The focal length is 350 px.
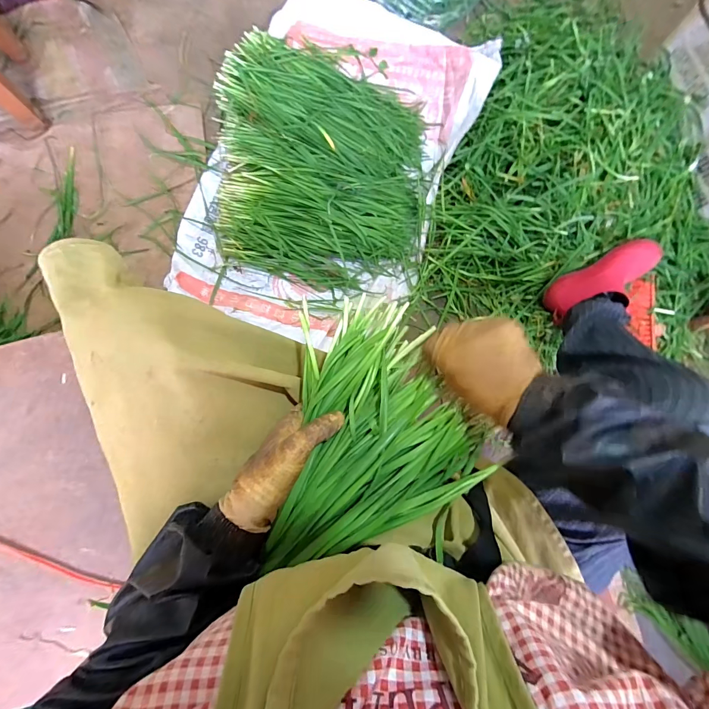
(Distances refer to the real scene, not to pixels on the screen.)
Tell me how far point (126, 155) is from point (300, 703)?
1051 millimetres

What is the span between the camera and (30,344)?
420mm

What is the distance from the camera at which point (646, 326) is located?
2.526 ft

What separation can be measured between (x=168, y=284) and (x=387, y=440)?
23.49 inches

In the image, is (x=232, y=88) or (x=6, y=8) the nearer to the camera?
(x=232, y=88)

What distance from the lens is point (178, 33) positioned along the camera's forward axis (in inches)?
33.85

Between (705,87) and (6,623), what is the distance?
144.7 cm

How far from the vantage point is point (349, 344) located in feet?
1.197

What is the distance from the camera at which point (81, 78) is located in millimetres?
821

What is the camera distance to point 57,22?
827 mm

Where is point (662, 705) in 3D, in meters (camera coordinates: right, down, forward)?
(0.143, 0.162, 0.161)

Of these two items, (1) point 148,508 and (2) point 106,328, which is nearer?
(2) point 106,328

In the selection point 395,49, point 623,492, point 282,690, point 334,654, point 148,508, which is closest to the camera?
point 282,690

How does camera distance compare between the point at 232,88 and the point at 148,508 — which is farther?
the point at 232,88

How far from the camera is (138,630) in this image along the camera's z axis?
0.264 m

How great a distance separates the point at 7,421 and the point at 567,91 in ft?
3.736

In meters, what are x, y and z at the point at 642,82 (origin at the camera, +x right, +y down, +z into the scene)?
(0.612, -0.578, 0.740)

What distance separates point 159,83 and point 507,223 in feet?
2.923

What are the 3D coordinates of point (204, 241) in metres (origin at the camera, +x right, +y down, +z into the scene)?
(-0.340, -0.255, 0.787)

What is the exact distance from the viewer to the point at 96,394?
0.294 m

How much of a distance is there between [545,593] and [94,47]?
133.0 cm

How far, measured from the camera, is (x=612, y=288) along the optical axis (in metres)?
0.721

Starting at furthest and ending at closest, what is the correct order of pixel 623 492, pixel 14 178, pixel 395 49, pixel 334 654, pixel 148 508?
1. pixel 395 49
2. pixel 14 178
3. pixel 148 508
4. pixel 623 492
5. pixel 334 654
